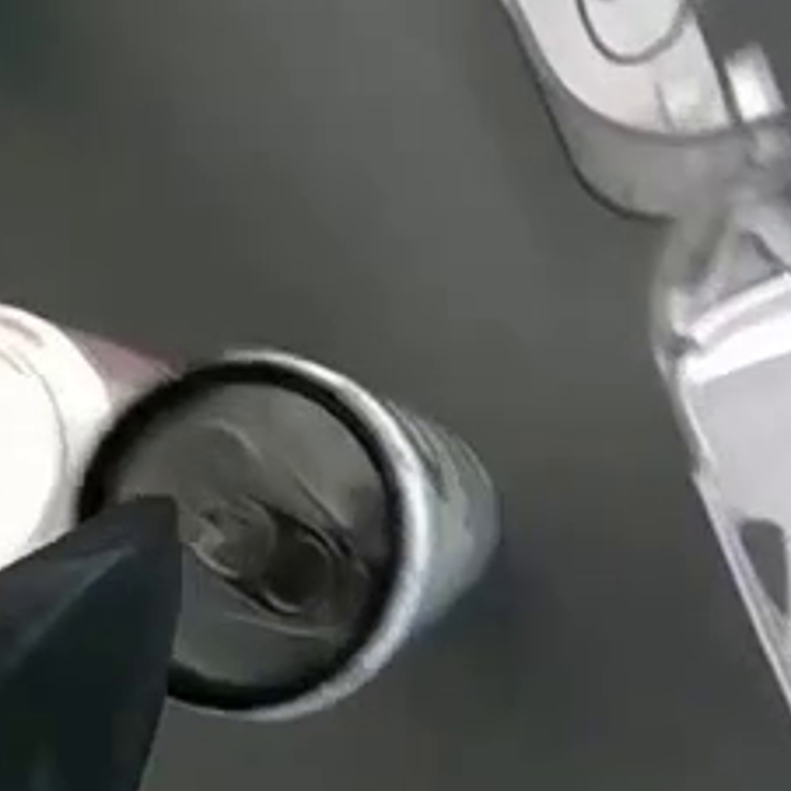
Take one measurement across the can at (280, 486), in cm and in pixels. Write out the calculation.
Actual size ~ 5.7 cm
Opposite edges: (216, 361), (375, 673)
Size in the image = sqrt((375 - 216)**2 + (673 - 361)**2) = 350 px
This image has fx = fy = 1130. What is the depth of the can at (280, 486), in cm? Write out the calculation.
Depth = focal length * actual size / size in the image = 1130 * 5.7 / 350 = 18.4 cm
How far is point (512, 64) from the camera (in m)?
0.34
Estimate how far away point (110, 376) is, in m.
0.25
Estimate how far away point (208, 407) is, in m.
0.19
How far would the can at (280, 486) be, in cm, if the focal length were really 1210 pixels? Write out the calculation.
Depth = focal length * actual size / size in the image = 1210 * 5.7 / 350 = 19.7 cm
